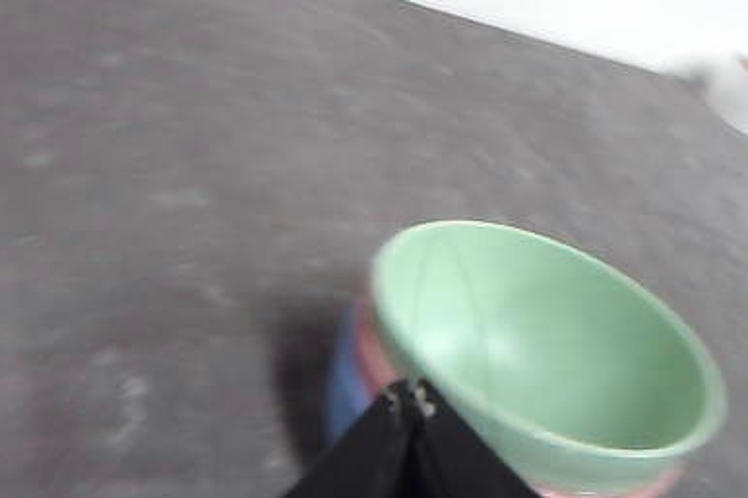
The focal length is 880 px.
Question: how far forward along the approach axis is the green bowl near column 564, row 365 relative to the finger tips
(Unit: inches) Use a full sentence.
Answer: The fingertips would come level with the green bowl near column 564, row 365 after a forward move of 10.7 inches.

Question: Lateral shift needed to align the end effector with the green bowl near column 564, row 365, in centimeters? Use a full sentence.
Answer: Lining my fingers up with the green bowl near column 564, row 365 takes a sideways move of 7.7 centimeters to the right.

